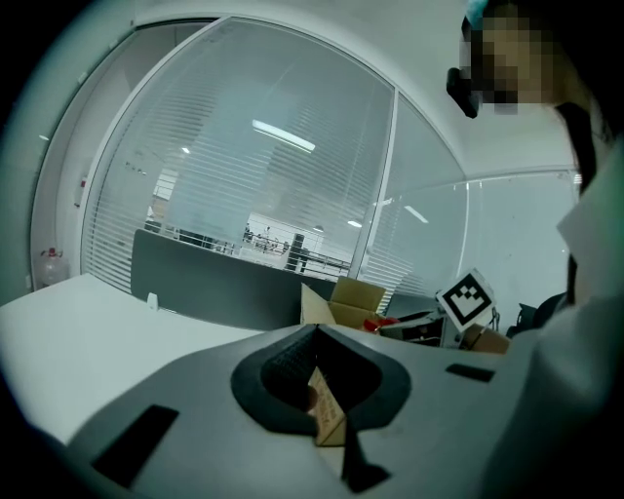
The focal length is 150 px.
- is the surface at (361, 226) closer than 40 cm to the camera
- no
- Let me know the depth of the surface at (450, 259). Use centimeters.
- 101.3 cm
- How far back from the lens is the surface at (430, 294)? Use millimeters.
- 933 mm
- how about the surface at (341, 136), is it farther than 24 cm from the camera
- yes
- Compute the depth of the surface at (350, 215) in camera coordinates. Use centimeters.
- 63.1 cm
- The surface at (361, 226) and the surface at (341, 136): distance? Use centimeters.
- 42.8 cm
